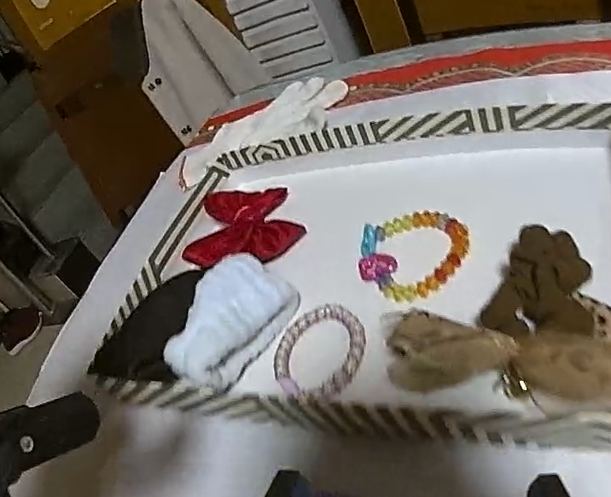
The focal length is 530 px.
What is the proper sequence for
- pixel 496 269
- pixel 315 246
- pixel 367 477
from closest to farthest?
pixel 367 477 → pixel 496 269 → pixel 315 246

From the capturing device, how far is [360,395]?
255 millimetres

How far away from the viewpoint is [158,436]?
0.303 m

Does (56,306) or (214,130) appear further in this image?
(56,306)

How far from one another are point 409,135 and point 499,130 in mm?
66

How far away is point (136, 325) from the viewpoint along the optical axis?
1.001 feet

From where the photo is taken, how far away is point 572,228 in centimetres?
27.3

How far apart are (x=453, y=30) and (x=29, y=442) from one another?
97.7 centimetres

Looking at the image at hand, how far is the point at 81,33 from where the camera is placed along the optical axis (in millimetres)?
1064

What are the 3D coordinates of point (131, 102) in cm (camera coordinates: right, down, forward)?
(-38.3, -32.5, 106.7)

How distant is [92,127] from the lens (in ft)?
3.682

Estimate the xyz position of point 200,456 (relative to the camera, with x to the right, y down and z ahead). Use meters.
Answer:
(-0.063, 0.114, 0.277)

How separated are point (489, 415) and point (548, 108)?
22.3cm

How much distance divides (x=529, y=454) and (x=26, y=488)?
0.357 meters

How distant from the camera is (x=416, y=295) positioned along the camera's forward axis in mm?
286

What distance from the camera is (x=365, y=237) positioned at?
0.329 meters

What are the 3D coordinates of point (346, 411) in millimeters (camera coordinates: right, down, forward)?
(17, 71, 220)

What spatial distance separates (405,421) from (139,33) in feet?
3.276

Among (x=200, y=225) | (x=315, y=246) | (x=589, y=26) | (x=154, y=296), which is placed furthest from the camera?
(x=589, y=26)

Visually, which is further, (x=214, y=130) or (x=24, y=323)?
(x=24, y=323)

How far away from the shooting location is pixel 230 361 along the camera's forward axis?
29.1 cm

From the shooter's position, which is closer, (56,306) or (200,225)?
(200,225)

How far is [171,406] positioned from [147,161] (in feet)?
3.161
